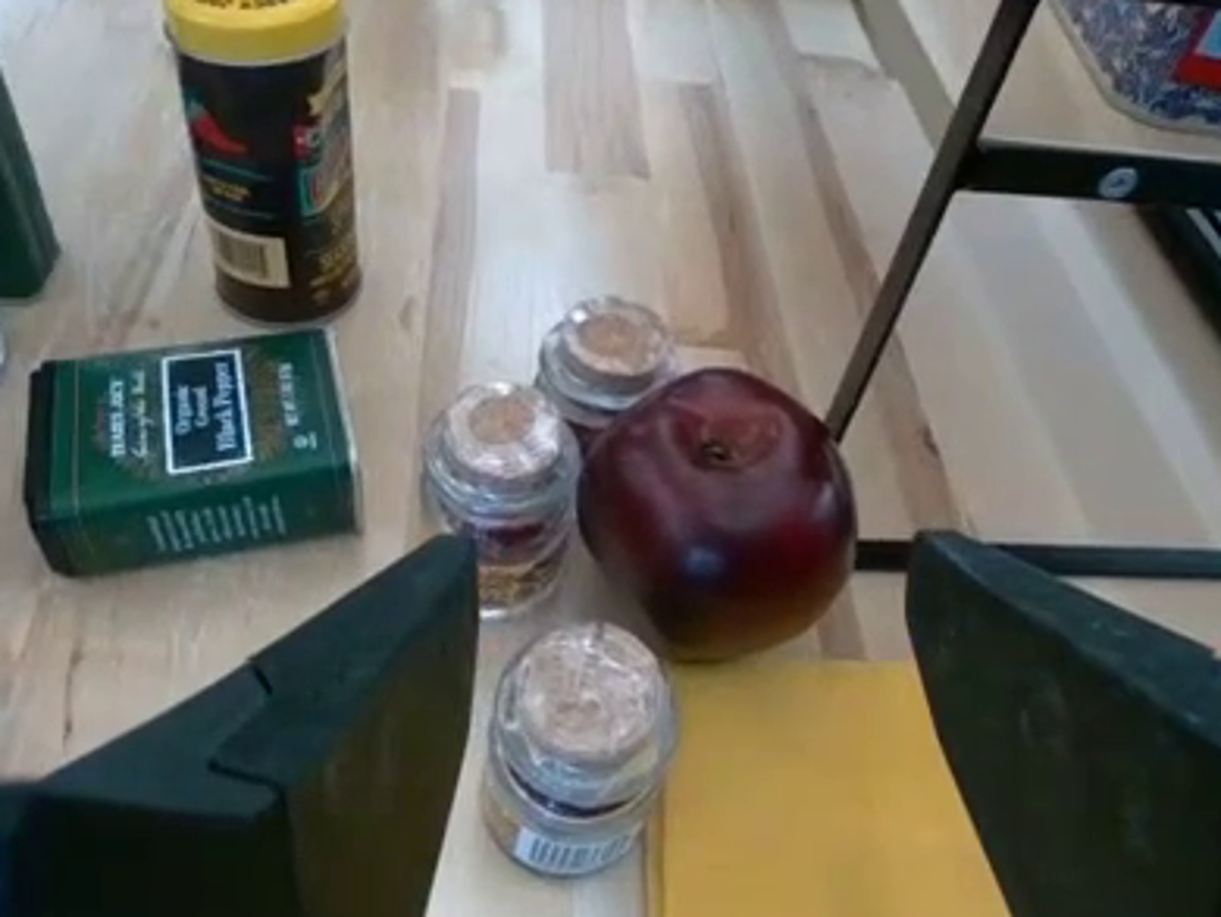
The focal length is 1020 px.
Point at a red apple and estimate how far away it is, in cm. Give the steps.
Position in the image: (712, 496)
Endpoints: (636, 407), (816, 620)
Size in pixels = √((816 - 636)² + (620 - 407)²) = 279 px
Actual size ≈ 6.6 cm
Depth = focal length · actual size / size in pixels = 1020 · 6.6 / 279 = 24.1 cm
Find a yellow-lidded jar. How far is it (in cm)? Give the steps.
Position in the image: (252, 1)
Endpoints: (191, 149), (349, 126)
Size in pixels = √((349 - 191)² + (149 - 126)²) = 160 px
Actual size ≈ 4.6 cm
Depth = focal length · actual size / size in pixels = 1020 · 4.6 / 160 = 29.3 cm
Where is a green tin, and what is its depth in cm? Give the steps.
Position in the image: (189, 436)
Endpoints: (25, 473), (351, 433)
Size in pixels = √((351 - 25)² + (473 - 433)²) = 328 px
Actual size ≈ 8.1 cm
Depth = focal length · actual size / size in pixels = 1020 · 8.1 / 328 = 25.2 cm
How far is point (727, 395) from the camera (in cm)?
24.8
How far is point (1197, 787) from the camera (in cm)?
6.2
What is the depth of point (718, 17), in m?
0.531
